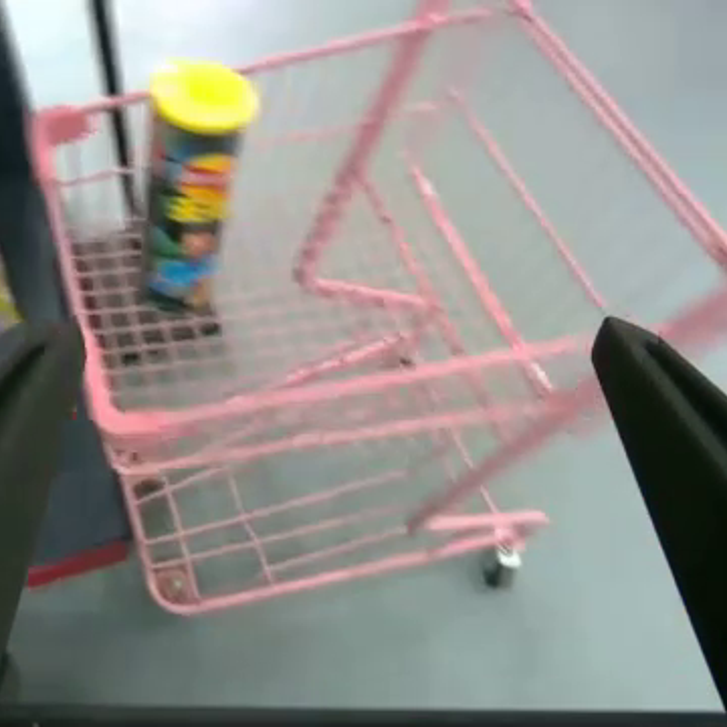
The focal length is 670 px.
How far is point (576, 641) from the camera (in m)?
1.131
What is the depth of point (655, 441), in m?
0.101
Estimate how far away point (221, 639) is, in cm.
105.7
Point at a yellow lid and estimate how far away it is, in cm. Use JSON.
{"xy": [202, 93], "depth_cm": 44.1}
